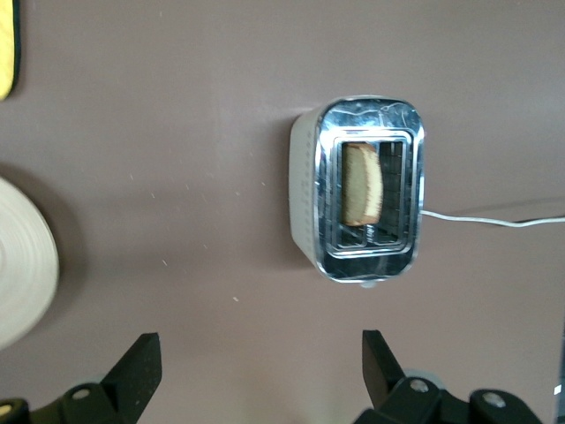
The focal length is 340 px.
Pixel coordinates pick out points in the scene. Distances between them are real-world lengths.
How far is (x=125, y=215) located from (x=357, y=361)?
1.735ft

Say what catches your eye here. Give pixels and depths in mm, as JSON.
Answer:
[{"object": "bread", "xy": [362, 185], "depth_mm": 421}, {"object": "toaster", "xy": [305, 189], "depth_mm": 484}]

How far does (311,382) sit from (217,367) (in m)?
0.19

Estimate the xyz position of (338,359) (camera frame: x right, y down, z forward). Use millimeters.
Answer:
(109, 295, 688)

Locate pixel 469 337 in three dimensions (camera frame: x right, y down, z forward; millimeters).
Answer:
(404, 273, 742)

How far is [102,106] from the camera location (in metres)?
0.53

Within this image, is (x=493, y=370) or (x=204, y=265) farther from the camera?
(x=493, y=370)

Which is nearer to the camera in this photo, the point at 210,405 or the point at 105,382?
the point at 105,382

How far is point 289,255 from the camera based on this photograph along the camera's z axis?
63.1 centimetres

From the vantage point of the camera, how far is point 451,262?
2.300ft

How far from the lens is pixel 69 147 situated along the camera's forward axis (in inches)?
21.02

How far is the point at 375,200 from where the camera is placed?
16.16 inches

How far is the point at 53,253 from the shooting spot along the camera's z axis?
51.5 cm

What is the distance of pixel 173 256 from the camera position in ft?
1.94

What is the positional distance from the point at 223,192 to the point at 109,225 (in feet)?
0.65

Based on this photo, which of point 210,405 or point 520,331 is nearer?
point 210,405

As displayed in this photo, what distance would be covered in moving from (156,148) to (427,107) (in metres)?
0.49

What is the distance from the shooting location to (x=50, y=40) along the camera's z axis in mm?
505
